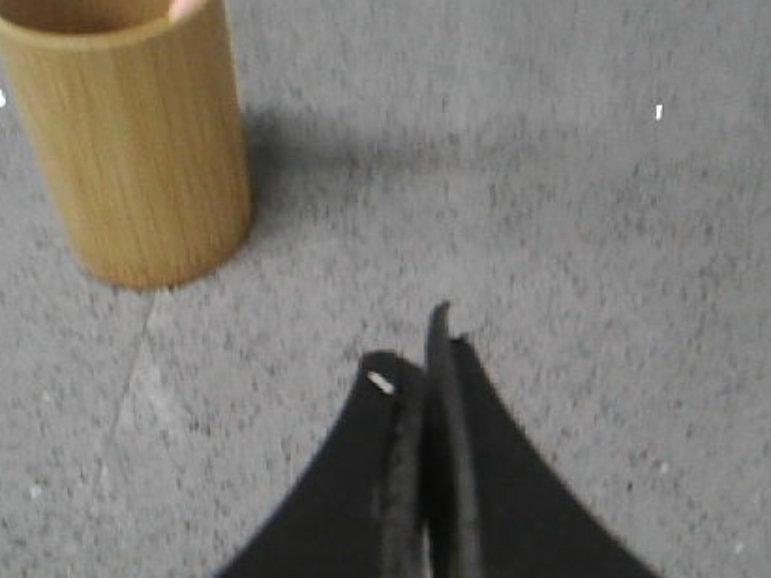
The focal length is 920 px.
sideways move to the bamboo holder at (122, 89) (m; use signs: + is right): -0.099
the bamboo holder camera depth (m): 0.313
